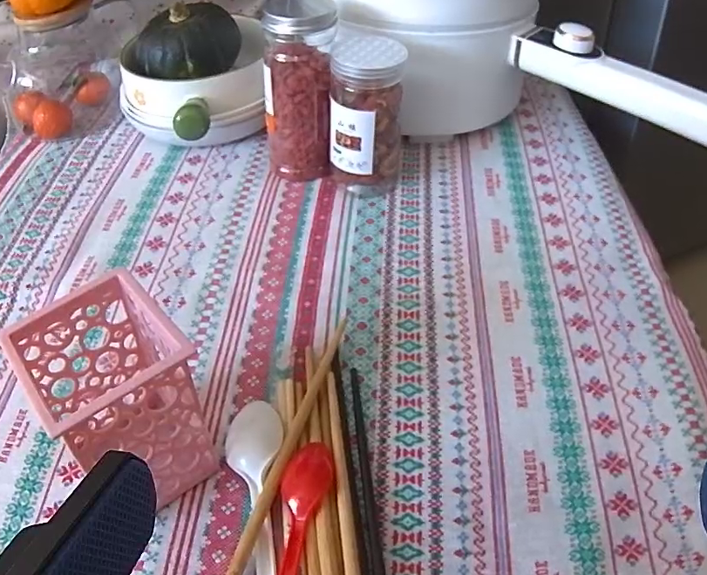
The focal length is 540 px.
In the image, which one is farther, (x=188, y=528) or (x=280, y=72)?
(x=280, y=72)

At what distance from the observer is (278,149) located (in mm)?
534

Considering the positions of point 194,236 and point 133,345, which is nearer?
point 133,345

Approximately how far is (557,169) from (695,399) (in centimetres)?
27.1

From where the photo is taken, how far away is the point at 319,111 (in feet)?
1.65

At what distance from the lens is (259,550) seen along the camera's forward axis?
311 mm

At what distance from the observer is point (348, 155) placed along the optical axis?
1.664ft

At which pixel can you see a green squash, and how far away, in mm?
[186,64], 542 mm

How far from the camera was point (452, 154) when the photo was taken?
58.0 centimetres

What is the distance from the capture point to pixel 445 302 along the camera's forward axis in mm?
444

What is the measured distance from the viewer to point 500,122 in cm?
62.1

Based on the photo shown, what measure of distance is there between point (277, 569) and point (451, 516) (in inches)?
3.74

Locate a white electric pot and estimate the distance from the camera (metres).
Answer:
(431,20), 0.493 metres

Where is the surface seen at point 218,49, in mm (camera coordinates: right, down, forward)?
(-128, -215, 555)

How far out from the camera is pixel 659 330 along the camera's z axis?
41.8 centimetres

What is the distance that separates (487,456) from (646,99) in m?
0.33

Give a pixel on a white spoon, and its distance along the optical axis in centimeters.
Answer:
(256, 461), 33.9 centimeters

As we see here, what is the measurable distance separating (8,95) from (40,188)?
15.1 centimetres

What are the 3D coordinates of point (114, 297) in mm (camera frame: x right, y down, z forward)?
(-125, 6, 321)
